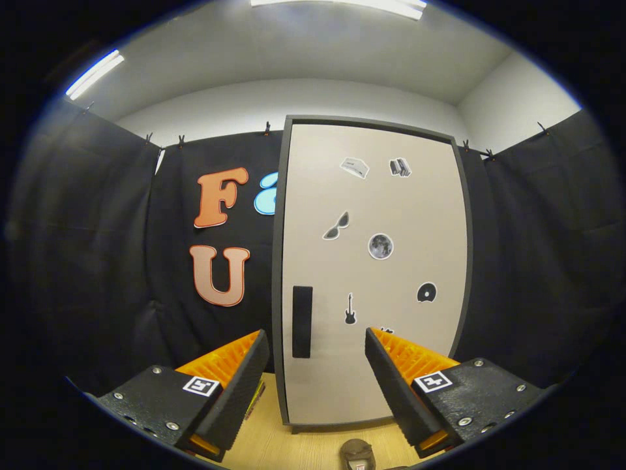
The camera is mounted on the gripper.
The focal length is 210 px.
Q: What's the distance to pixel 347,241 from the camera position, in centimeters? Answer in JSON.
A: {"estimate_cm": 33.2}
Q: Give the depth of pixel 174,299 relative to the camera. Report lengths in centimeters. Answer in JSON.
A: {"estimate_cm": 88.0}
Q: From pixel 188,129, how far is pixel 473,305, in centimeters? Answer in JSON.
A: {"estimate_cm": 221.1}
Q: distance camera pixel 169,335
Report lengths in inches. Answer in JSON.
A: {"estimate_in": 32.8}
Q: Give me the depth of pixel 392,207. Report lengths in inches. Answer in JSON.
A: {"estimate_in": 13.4}
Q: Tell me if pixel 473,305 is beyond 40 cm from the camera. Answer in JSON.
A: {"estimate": true}
